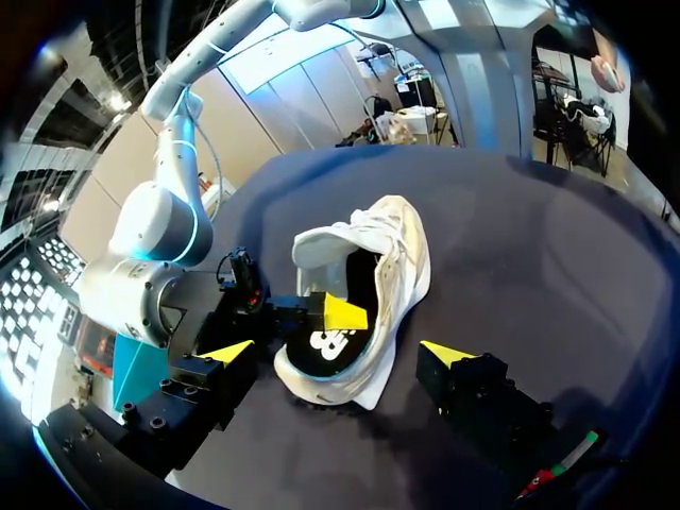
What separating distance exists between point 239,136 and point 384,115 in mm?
1528

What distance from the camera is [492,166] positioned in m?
0.328

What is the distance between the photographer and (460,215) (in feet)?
0.996

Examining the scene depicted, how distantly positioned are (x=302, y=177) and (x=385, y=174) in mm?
287

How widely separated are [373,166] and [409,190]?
0.151 metres

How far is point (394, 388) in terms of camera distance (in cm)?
21.1

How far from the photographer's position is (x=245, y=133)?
1752 millimetres

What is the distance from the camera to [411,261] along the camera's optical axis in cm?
23.6

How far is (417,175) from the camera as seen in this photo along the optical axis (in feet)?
1.331

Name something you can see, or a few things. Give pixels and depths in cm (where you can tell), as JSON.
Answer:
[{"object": "shoe", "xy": [388, 260], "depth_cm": 20.2}, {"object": "marker", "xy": [577, 452]}]

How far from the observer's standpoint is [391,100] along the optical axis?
2.257 metres

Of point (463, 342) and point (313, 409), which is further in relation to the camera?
point (313, 409)

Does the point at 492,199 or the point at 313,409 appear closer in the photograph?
the point at 313,409

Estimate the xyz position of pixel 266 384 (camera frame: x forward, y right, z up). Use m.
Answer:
(0.283, -0.106, -0.182)

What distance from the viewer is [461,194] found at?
0.325 metres

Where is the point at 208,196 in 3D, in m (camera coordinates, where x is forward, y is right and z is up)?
(1.538, -1.038, 0.517)

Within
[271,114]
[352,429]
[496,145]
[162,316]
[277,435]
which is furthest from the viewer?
[271,114]

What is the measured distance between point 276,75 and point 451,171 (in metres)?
1.855
